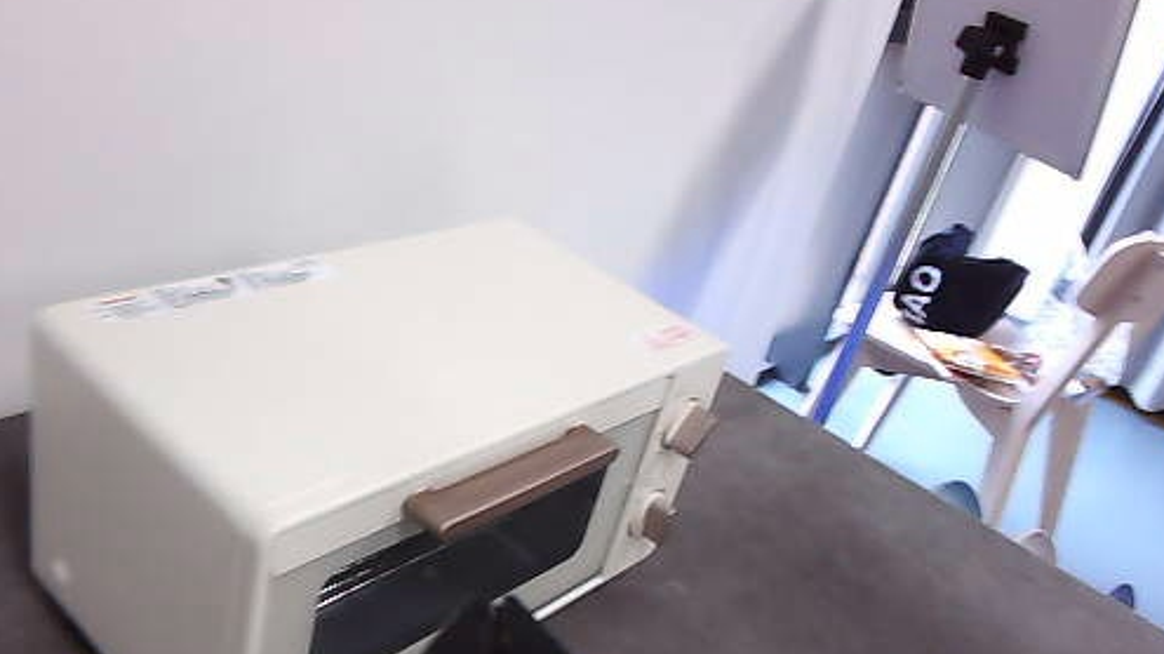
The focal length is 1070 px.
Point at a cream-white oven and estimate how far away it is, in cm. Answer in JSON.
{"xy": [299, 457], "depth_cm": 48.4}
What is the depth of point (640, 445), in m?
0.662
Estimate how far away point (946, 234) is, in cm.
209.9
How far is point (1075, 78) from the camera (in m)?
1.126
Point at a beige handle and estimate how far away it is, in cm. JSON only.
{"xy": [457, 509], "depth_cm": 50.1}
